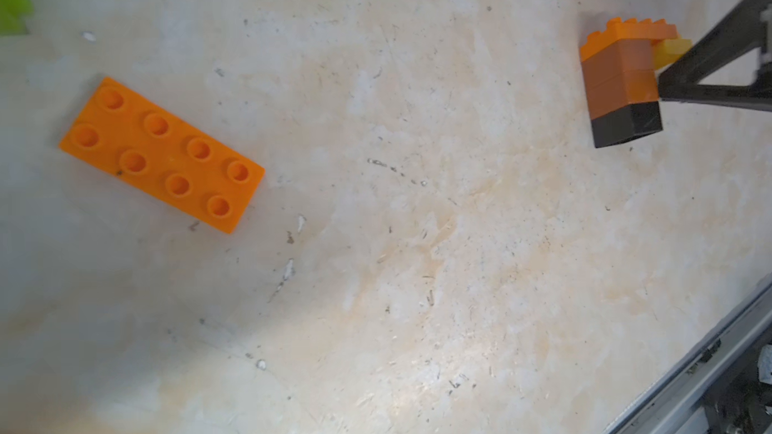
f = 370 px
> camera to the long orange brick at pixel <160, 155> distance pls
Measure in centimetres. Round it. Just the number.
15
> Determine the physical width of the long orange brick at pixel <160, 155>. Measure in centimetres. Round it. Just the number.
3
